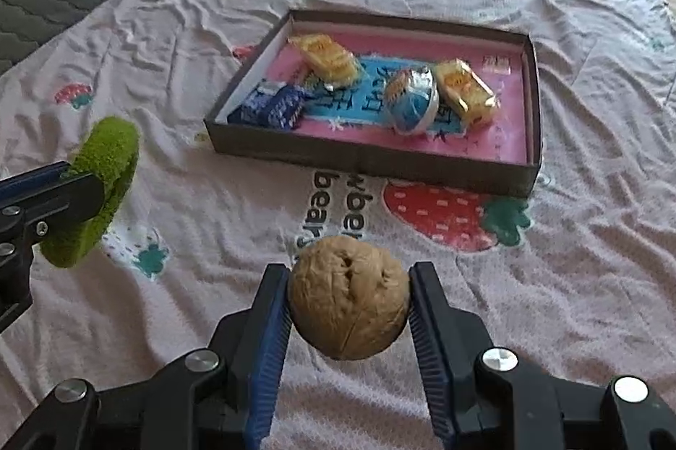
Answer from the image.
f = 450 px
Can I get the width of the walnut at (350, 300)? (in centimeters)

2.9 centimeters.

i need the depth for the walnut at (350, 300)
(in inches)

3.9 inches.

